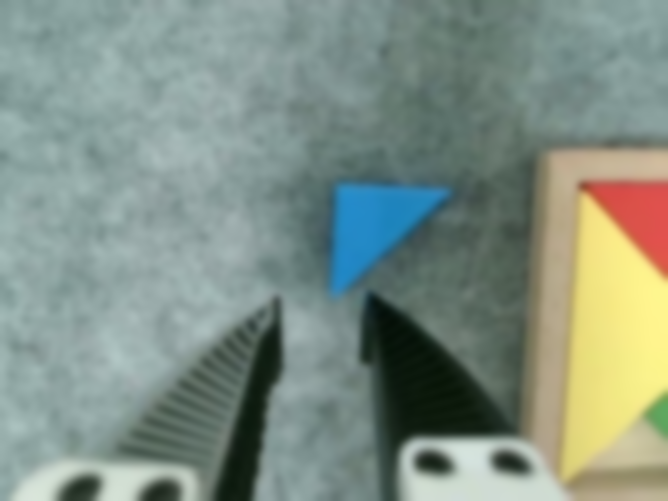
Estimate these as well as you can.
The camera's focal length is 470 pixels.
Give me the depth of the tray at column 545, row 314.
approx. 136 mm
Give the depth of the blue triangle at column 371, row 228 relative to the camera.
approx. 130 mm
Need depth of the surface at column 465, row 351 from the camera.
approx. 146 mm
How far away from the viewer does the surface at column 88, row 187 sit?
approx. 130 mm
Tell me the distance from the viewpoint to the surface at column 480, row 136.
approx. 136 mm
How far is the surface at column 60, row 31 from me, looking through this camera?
approx. 124 mm
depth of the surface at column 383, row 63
approx. 131 mm
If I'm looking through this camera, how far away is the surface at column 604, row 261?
approx. 134 mm
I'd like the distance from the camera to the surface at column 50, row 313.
approx. 135 mm
